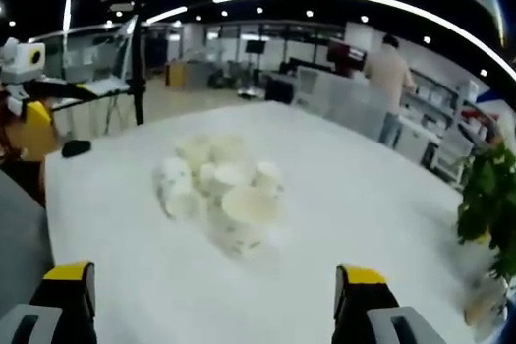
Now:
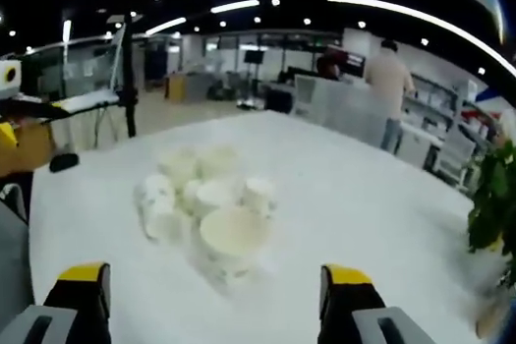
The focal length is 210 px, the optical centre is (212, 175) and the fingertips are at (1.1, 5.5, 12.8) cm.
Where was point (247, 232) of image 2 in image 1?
[259, 208]
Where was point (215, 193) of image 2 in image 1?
[231, 174]
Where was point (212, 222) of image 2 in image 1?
[230, 198]
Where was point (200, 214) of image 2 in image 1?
[219, 193]
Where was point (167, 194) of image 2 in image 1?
[186, 175]
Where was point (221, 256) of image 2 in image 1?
[240, 226]
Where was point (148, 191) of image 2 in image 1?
[169, 172]
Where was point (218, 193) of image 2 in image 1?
[233, 174]
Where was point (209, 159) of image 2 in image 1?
[221, 145]
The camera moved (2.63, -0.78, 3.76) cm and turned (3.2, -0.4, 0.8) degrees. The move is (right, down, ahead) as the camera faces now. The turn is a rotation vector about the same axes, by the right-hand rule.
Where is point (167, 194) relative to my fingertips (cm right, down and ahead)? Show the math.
Match in image 1: (186, 175)
Lens distortion: small
With the camera's turn undone = (186, 175) rotated by (-3.2, 0.4, -0.8) degrees = (188, 187)
Shift in x = 188 − 167 = 21 px
Pixels from centre = 188 − 212 = -24 px
Depth = (focal length × move right − pixels from centre × move ahead) ÷ shift = (210 × 2.63 − (-24) × 3.76) ÷ 21 = (552.3 − (-90.24)) ÷ 21 = 642.54 ÷ 21 = 30.6 cm
Right of the camera = (x − centre x) × depth ÷ focal length = (167 − 212) × 30.6 ÷ 210 = -6.6 cm
Down from the camera = (y − centre y) × depth ÷ focal length = (194 − 175) × 30.6 ÷ 210 = 2.8 cm
Offset = (right, down, depth) − fingertips = (-6.6, 2.8, 30.6) − (1.1, 5.5, 12.8) = (-7.7, -2.7, 17.8) cm
If I closed now, would that point be between the fingertips? no
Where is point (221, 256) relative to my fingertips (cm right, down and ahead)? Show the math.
Match in image 1: (240, 226)
Lens distortion: small
With the camera's turn undone = (240, 226) rotated by (-3.2, 0.4, -0.8) degrees = (243, 238)
Shift in x = 243 − 221 = 22 px
Pixels from centre = 243 − 212 = 31 px
Depth = (focal length × move right − pixels from centre × move ahead) ÷ shift = (210 × 2.63 − 31 × 3.76) ÷ 22 = (552.3 − 116.56) ÷ 22 = 435.74 ÷ 22 = 19.8 cm
Right of the camera ≈ 0.9 cm
Down from the camera ≈ 8.0 cm
Offset = (right, down, depth) − fingertips = (0.9, 8.0, 19.8) − (1.1, 5.5, 12.8) = (-0.2, 2.5, 7.0) cm
If I closed now, would that point be between the fingertips? no
